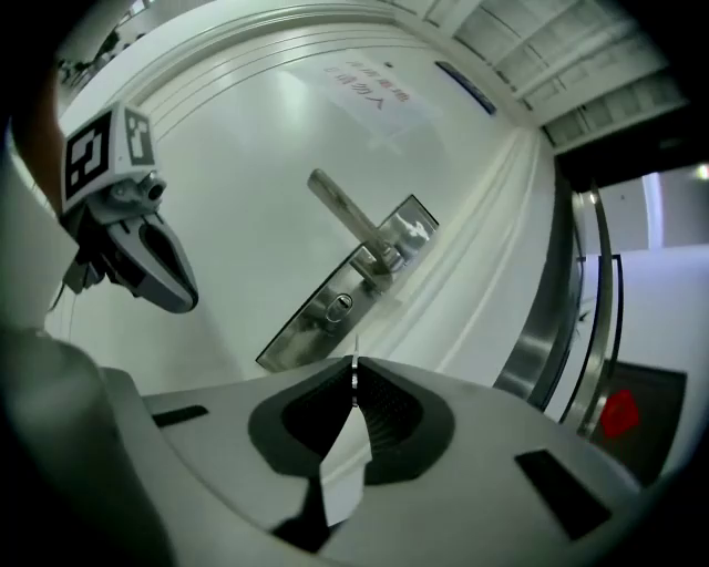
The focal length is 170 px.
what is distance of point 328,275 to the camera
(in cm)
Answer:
21.6 cm
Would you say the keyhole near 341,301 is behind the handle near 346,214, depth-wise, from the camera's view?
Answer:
yes
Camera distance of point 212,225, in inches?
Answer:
7.0 in
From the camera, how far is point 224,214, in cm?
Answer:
18.3 cm
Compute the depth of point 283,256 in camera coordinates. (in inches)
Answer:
8.1 in
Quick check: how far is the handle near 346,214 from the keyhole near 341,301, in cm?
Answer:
10.6 cm
